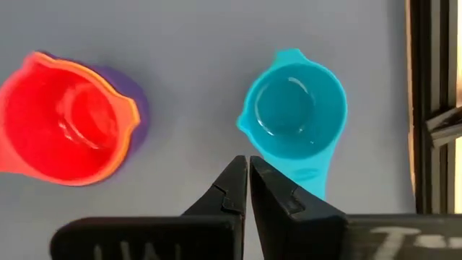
Q: Does a forward move of 6.3 cm take the gripper's fingertips past the teal measuring cup at (291, 107)? Reply YES or NO.
A: NO
Q: With the teal measuring cup at (291, 107) as the goal, is the required motion of the red cup at (68, 119) to the left or to the right in the image?
A: right
